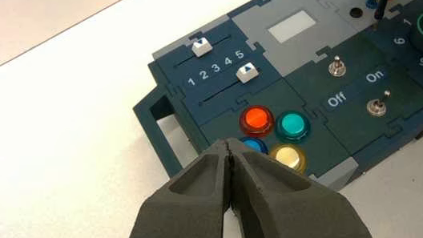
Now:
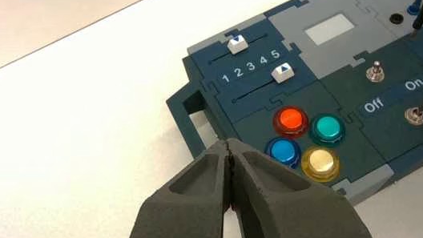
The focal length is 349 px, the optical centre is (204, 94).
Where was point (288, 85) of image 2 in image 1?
[253, 84]
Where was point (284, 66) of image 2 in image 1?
[247, 66]
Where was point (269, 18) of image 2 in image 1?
[233, 18]
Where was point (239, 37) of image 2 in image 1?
[203, 39]
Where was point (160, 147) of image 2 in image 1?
[130, 154]
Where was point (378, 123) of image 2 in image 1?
[341, 116]
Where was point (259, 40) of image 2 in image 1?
[224, 41]
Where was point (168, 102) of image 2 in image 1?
[135, 109]
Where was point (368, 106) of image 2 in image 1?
[331, 100]
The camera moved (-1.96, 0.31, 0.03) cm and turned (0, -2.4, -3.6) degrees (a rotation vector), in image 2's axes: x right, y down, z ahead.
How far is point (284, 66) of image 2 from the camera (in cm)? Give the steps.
Match in image 1: (247, 66)
Lens distortion: small
With the camera's turn undone = (247, 66) rotated by (0, 2.4, 3.6) degrees = (264, 69)
Shift in x = 264 - 284 = -20 px
Pixels from centre = 264 - 204 = 60 px
Depth = (focal length * move right - pixels from centre * move ahead) / shift = (349 * (-1.96) - 60 * 0.03) / (-20) = (-684.04 - 1.8) / (-20) = -685.84 / (-20) = 34.3 cm
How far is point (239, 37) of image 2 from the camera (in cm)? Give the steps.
Match in image 1: (203, 39)
Lens distortion: small
With the camera's turn undone = (203, 39) rotated by (0, 2.4, 3.6) degrees = (221, 39)
Shift in x = 221 - 239 = -18 px
Pixels from centre = 221 - 204 = 17 px
Depth = (focal length * move right - pixels from centre * move ahead) / shift = (349 * (-1.96) - 17 * 0.03) / (-18) = (-684.04 - 0.51) / (-18) = -684.55 / (-18) = 38.0 cm
